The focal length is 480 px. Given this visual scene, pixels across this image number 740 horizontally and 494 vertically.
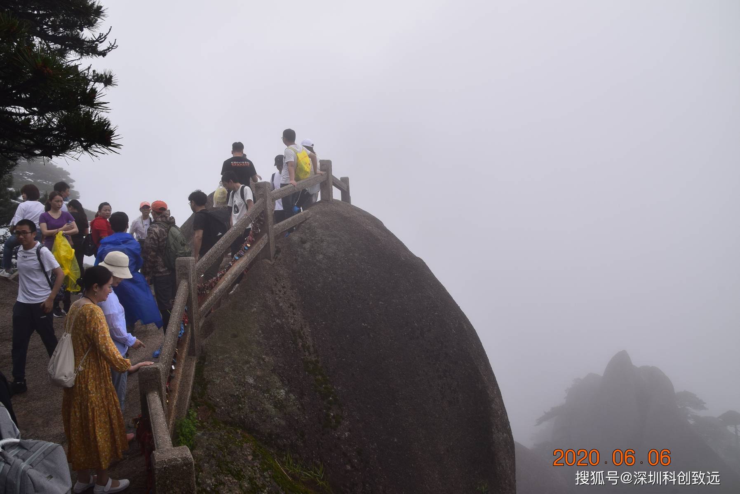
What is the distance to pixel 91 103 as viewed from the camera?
191 inches

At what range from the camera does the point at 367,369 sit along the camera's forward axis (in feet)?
28.0

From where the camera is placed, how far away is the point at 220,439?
5.75 meters

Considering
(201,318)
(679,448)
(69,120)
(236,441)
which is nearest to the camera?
(69,120)

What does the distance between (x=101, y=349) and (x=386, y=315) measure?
5.50 meters

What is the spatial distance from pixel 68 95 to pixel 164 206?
3.57 metres

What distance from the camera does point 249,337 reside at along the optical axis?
7.50 m

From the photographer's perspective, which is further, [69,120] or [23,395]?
[23,395]

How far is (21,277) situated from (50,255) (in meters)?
0.51

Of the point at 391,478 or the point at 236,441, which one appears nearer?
the point at 236,441

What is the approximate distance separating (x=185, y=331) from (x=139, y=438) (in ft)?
4.81

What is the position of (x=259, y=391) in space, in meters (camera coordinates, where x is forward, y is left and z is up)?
(6.93, 1.59, -2.08)

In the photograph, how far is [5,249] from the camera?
1028 centimetres

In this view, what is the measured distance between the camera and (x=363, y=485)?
7.25m

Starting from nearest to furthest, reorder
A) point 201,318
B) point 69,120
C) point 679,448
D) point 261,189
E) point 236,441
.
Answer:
point 69,120
point 236,441
point 201,318
point 261,189
point 679,448

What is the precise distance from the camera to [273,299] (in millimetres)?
8414

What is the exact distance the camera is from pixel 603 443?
38.9 metres

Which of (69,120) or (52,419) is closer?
(69,120)

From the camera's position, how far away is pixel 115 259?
20.4ft

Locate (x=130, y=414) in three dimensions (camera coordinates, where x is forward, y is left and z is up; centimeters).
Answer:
(686, 342, -239)

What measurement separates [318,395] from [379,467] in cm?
146

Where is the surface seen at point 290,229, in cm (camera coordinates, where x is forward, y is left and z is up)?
(1023, 169, 37)

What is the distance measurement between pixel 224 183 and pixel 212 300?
3.42 meters
